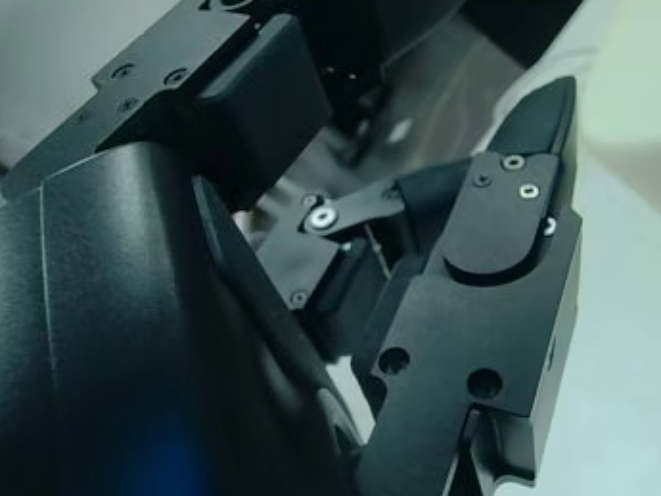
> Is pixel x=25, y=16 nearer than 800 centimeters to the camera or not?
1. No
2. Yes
2
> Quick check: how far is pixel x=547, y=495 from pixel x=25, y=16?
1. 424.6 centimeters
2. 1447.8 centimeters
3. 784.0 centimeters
1
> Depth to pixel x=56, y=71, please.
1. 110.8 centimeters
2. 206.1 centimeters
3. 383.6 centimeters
3
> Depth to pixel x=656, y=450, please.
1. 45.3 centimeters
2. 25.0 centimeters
2
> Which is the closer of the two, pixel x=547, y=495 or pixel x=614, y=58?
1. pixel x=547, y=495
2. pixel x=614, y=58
2
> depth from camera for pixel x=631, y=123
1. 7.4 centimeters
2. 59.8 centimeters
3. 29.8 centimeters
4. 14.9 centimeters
4
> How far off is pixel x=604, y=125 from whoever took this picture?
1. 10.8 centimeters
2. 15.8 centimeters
2
